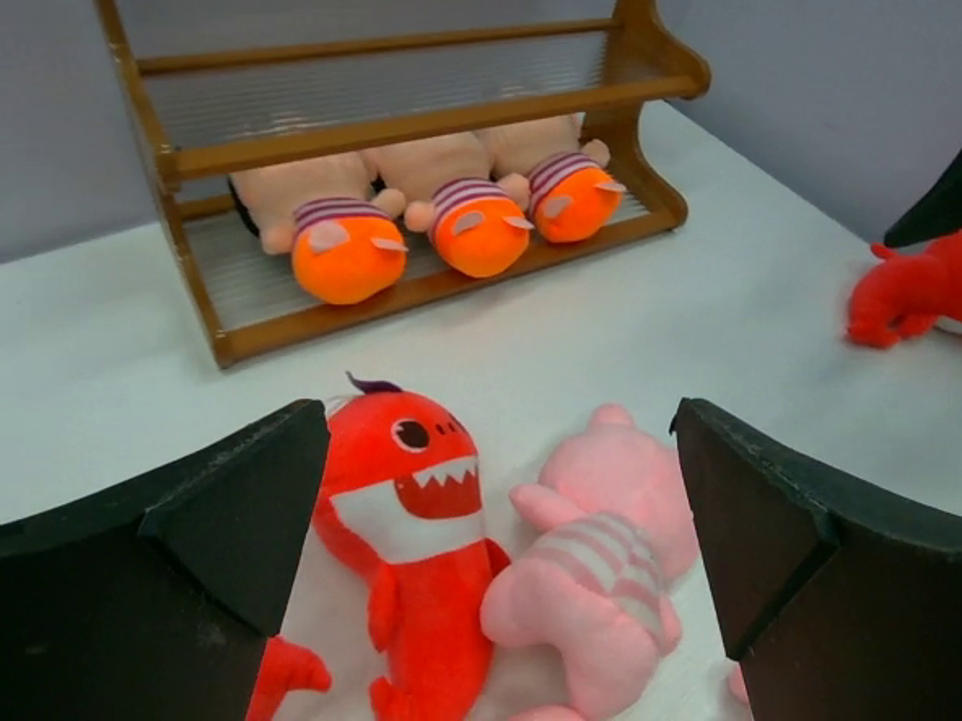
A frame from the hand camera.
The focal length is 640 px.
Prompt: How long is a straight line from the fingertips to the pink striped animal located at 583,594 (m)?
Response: 0.211 metres

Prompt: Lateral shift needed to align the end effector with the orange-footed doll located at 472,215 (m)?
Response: left: 0.035 metres

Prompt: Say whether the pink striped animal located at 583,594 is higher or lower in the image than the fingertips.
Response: lower

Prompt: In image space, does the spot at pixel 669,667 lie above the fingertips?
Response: no

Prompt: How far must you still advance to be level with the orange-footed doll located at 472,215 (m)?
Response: 0.313 metres

